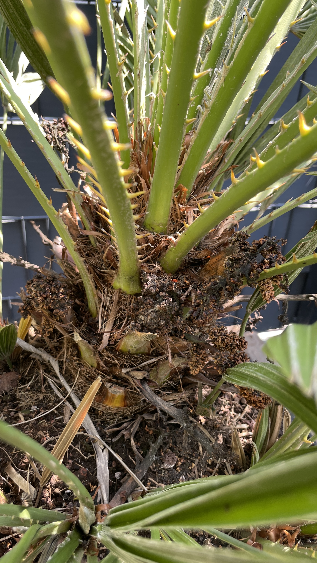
[request] Depth check: is pixel (81, 374) in front of the dry brown leaf at (71, 427) from the camera's point of view?
A. Yes B. No
[reply] B.
[request] Seen from the camera, which is farther off, pixel (313, 107) or the dried palm flower panicle at (47, 301)?
A. pixel (313, 107) B. the dried palm flower panicle at (47, 301)
[reply] B.
[request] Checking: how far is pixel (96, 479) from my camera right now?
A. 0.20 meters B. 0.37 meters C. 0.70 meters
[reply] B.
[request] What's the depth to pixel (95, 476)?
A. 0.20 meters B. 0.38 meters
[reply] B.
[request] Using depth, how far is the dried palm flower panicle at (47, 301) from pixel (81, 374)?
A. 0.07 meters B. 0.10 meters C. 0.15 meters D. 0.04 meters
[reply] B.
